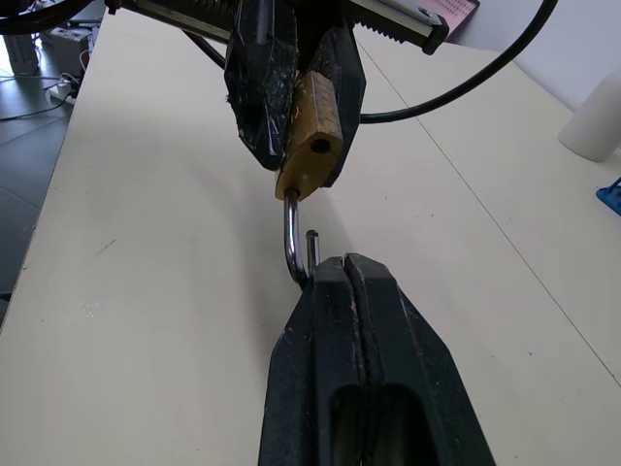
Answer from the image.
The distance separating the point at (x=477, y=206) and the silvery shackle seen at (x=292, y=244) is roughly 361 mm.
The distance separating the point at (x=495, y=261) and the point at (x=169, y=417) is roughly 298 mm.
The distance separating the point at (x=589, y=367) and the point at (x=344, y=116) is roughly 317 mm.
The distance separating the point at (x=461, y=309) and the point at (x=403, y=323) is roughly 254 mm.
The camera sees the silvery shackle seen at (x=292, y=244) at a depth of 97 mm.
